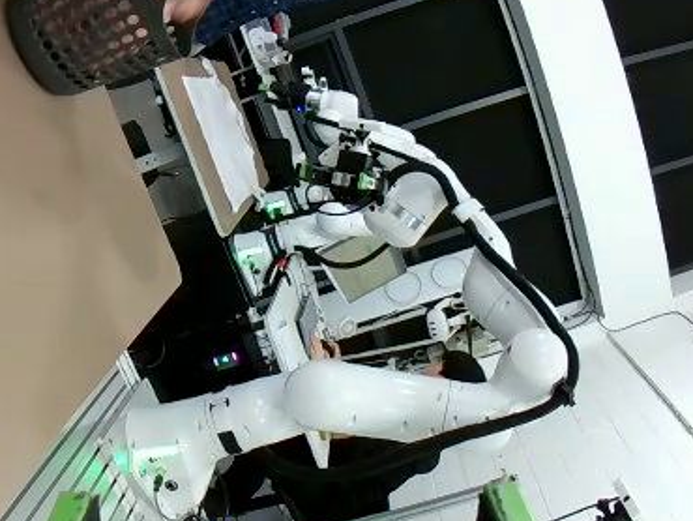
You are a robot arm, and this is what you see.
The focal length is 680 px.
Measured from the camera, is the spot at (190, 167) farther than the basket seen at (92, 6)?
yes
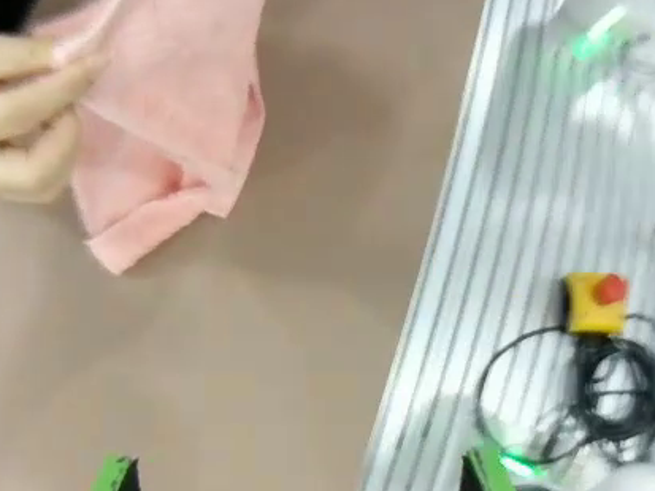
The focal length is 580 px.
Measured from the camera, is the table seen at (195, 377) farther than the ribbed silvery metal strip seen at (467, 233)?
no
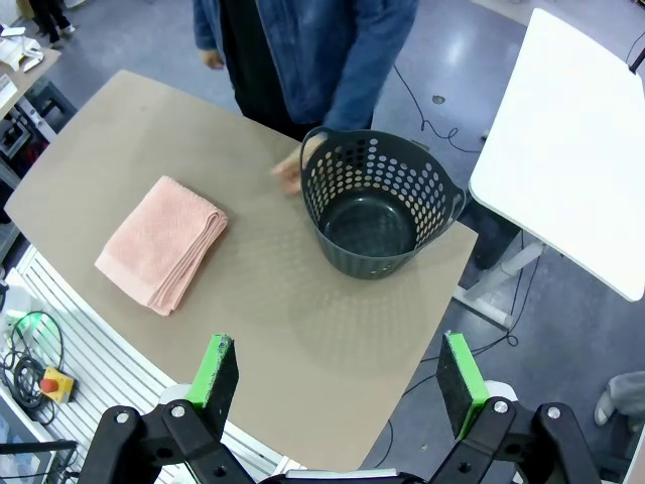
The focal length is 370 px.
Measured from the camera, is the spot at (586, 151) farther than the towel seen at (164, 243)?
yes
